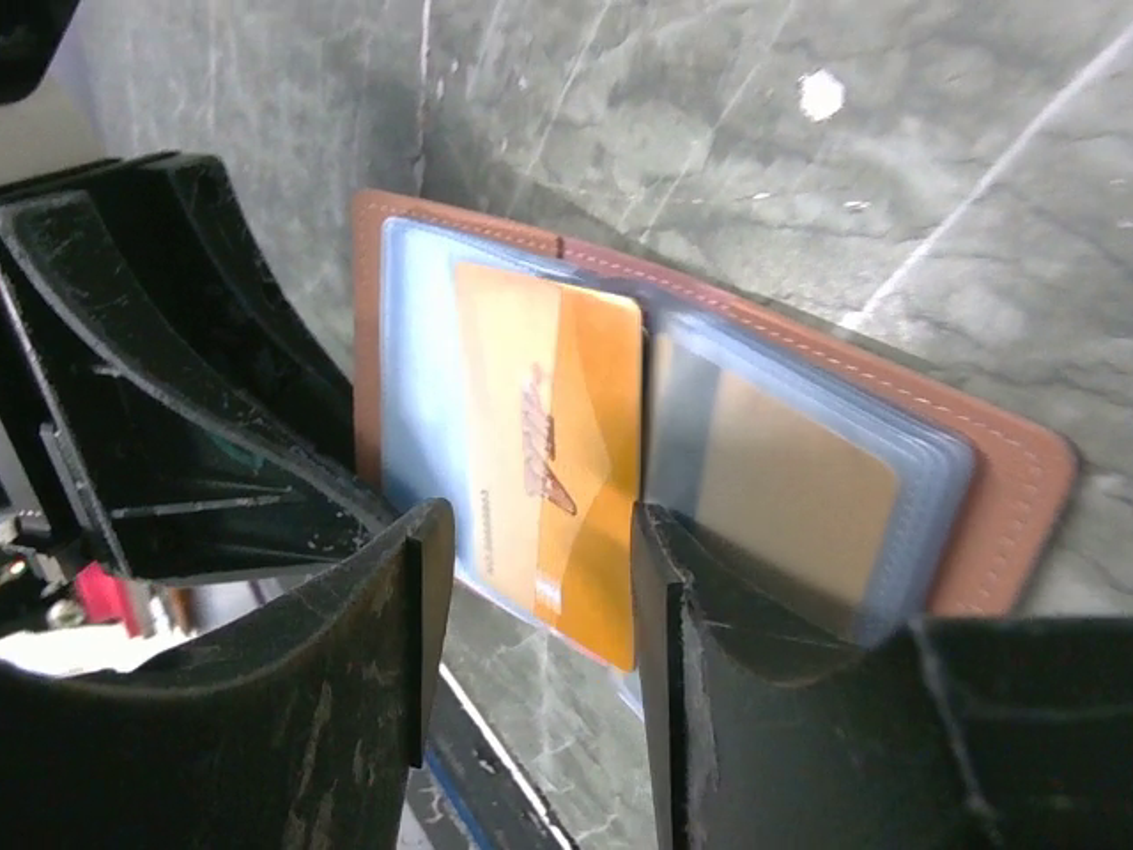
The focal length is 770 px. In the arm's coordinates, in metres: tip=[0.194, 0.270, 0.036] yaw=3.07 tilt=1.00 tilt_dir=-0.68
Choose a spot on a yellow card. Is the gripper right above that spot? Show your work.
Yellow card: pixel (549, 332)
Going straight down, the gripper lands at: (602, 496)
Offset right in the picture ≈ -0.012 m
Offset up in the picture ≈ 0.032 m
Picture right, in the arm's axes = (cos(yaw), sin(yaw)) = (cos(3.07), sin(3.07)) = (-0.997, 0.072)
Picture up, in the arm's axes = (-sin(yaw), cos(yaw)) = (-0.072, -0.997)
Move = offset right * picture right + offset up * picture up = -0.012 * (-0.997, 0.072) + 0.032 * (-0.072, -0.997) = (0.010, -0.033) m
Target = tip + move = (0.194, 0.270) + (0.010, -0.033) = (0.204, 0.237) m
Length of the move = sqrt(0.010^2 + (-0.033)^2) = 0.034 m
Lined up (within 0.02 m)? 0.034 >= 0.02, so no
